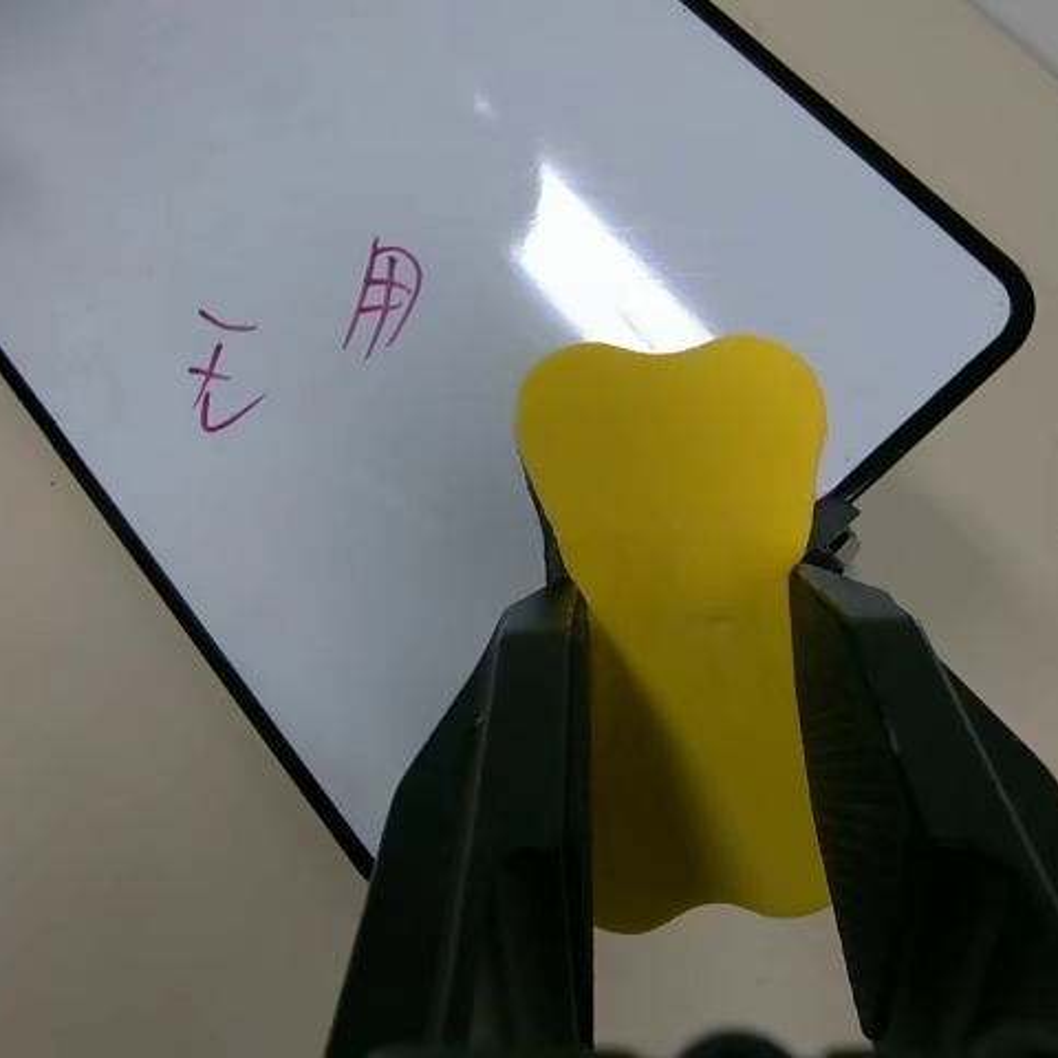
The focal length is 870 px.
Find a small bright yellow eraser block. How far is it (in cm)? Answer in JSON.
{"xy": [671, 463], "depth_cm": 10.0}
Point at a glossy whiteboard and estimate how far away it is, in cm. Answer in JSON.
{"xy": [270, 243], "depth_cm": 22.4}
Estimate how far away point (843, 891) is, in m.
0.078
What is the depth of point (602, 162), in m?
0.209
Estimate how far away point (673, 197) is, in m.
0.205
